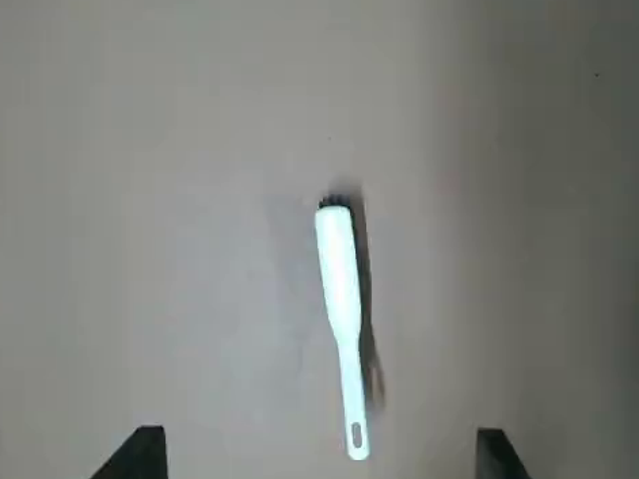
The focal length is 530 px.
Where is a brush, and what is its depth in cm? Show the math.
Location: (341, 322)
Edges: (330, 197), (362, 459)
Size in the image = √((362 - 330)² + (459 - 197)²) = 264 px
Actual size ≈ 29.3 cm
Depth = focal length · actual size / size in the image = 530 · 29.3 / 264 = 58.8 cm
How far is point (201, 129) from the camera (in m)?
0.595
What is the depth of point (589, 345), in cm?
62.7
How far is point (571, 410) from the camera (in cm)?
64.4
